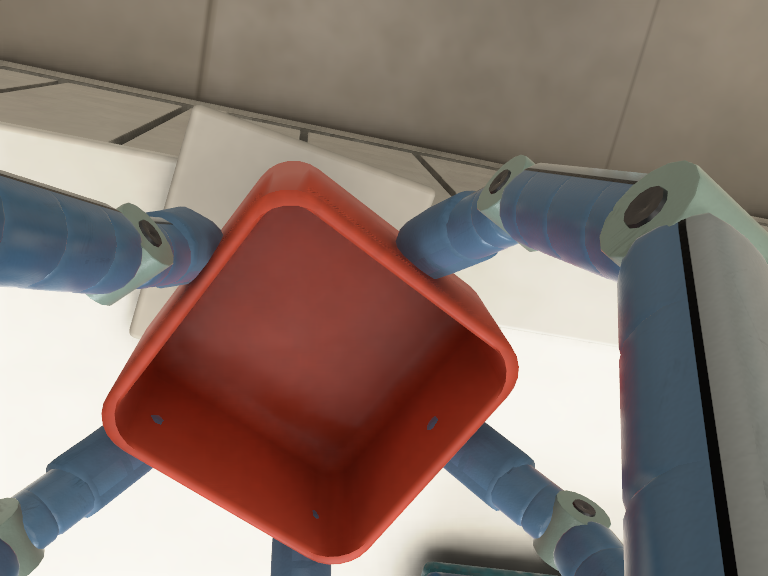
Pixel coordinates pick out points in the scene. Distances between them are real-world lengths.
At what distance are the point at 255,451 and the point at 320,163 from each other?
99 millimetres

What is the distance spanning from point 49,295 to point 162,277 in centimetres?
14.5

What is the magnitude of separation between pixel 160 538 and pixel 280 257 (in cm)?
16.1

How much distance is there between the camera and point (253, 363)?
0.192 meters

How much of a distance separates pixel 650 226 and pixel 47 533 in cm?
13.0

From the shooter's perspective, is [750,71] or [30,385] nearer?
[30,385]

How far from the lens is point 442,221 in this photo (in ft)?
0.460

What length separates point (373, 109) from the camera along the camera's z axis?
1000mm

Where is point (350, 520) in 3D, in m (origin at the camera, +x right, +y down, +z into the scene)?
(-0.008, 0.058, 0.178)

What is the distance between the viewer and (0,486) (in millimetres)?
270

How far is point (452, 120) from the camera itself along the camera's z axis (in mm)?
1015

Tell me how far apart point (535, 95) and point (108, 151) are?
34.31 inches

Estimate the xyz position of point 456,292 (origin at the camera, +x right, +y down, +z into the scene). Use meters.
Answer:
(0.017, 0.001, 0.162)

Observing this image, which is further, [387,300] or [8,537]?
[387,300]

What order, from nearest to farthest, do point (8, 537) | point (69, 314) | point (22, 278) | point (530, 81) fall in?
1. point (22, 278)
2. point (8, 537)
3. point (69, 314)
4. point (530, 81)

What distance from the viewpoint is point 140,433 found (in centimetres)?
15.8

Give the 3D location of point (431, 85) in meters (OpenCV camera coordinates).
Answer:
(0.067, -0.284, 0.997)

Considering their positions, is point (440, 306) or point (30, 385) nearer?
point (440, 306)

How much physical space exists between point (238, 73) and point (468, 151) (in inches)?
13.40

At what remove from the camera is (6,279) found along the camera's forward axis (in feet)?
0.286

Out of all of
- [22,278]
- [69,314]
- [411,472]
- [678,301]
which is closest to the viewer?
[678,301]

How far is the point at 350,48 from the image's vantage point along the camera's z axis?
0.970 metres

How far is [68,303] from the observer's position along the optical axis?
24.9 cm
